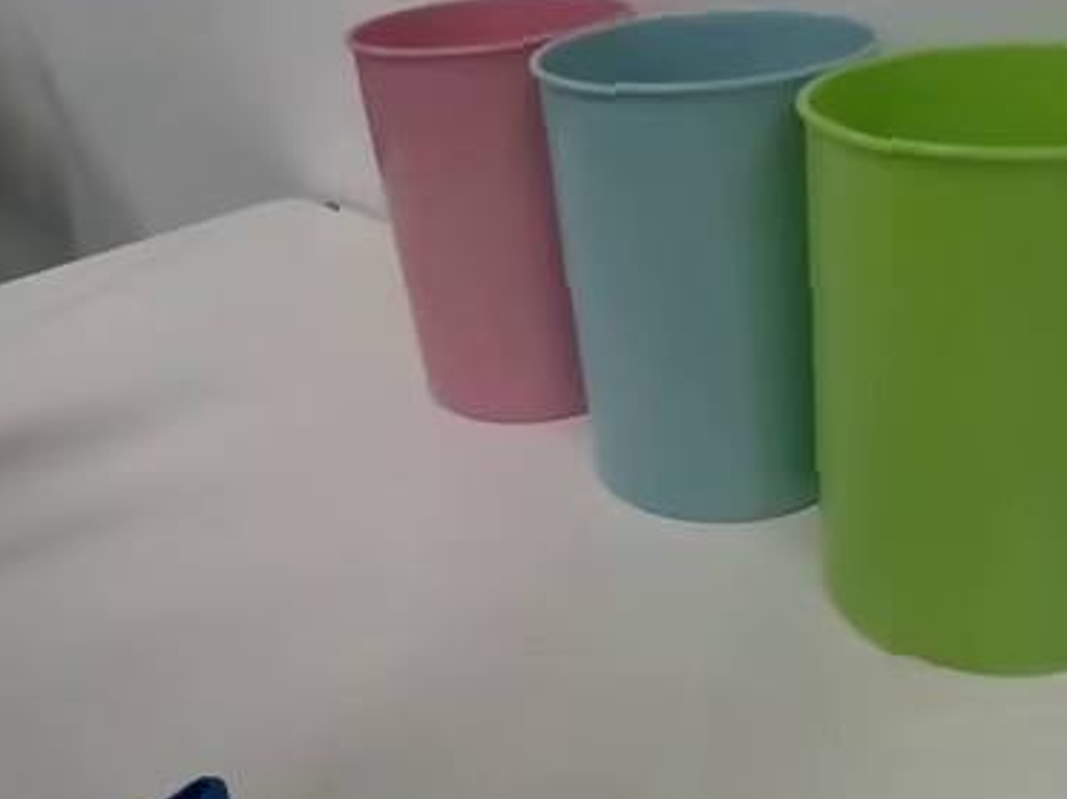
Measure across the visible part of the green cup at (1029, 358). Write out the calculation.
Real size ≈ 26.5 cm
Edge pixels: (1029, 47), (1029, 671)
Apparent size = 671 − 47 = 624 px
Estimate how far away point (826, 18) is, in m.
0.570
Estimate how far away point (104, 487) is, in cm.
66.4
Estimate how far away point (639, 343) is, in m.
0.538
